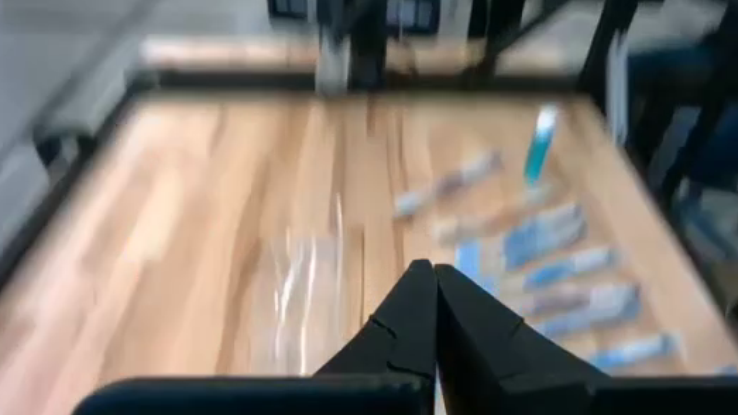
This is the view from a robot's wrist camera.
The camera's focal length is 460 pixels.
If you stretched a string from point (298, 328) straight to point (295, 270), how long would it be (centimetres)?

6.8

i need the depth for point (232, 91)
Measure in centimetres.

73.4

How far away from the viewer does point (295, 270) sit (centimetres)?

49.0

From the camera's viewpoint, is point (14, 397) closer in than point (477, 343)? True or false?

false

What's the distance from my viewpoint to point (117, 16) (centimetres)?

309.9

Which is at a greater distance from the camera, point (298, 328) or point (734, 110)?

point (734, 110)

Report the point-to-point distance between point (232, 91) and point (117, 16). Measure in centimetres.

298.8

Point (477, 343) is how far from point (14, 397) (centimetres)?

47.3

